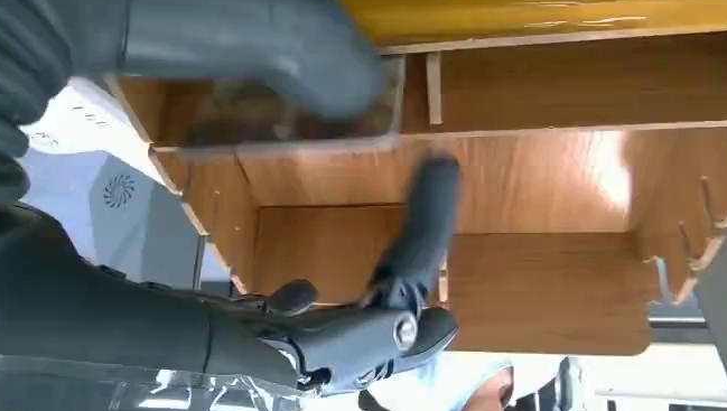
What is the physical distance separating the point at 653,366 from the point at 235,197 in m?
2.77

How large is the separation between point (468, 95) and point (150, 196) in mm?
1162

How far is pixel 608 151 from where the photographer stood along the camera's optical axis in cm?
21.0

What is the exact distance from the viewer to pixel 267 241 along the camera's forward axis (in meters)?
0.25

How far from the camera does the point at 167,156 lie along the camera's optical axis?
0.18m

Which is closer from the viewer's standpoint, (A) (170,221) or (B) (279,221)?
(B) (279,221)

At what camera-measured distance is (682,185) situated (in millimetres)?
195

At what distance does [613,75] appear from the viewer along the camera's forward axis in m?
0.15

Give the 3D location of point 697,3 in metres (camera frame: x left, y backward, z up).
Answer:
(-0.079, -0.116, 0.048)

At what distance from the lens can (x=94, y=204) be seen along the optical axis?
120.1 cm

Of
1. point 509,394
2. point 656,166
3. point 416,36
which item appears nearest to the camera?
point 416,36

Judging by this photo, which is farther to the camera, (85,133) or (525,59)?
(85,133)

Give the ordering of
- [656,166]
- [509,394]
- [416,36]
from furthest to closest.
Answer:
1. [509,394]
2. [656,166]
3. [416,36]

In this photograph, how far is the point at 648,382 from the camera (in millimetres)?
2406

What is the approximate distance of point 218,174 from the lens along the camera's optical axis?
21.5 cm

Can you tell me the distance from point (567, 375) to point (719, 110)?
194.7 cm

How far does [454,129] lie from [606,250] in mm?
141

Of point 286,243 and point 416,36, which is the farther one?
point 286,243

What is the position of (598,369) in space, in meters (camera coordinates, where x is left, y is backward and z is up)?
(-1.196, -2.477, -0.834)

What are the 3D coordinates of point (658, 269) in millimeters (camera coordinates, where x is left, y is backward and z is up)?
(-143, -236, -31)

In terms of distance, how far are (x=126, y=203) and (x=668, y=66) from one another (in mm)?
1235

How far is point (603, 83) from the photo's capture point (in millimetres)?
148

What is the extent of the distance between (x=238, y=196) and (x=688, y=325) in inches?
100.52
